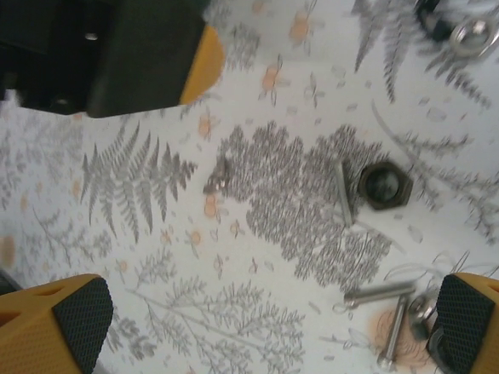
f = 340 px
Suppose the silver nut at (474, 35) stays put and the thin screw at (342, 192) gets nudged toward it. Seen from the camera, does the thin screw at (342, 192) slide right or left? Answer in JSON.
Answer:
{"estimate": "right"}
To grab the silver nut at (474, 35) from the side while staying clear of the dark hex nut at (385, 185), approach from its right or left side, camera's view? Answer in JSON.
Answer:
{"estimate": "right"}
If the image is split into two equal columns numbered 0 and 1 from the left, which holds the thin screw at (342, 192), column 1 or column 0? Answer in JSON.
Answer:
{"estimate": "column 1"}
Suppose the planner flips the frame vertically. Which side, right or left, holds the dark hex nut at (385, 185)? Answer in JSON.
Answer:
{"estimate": "right"}
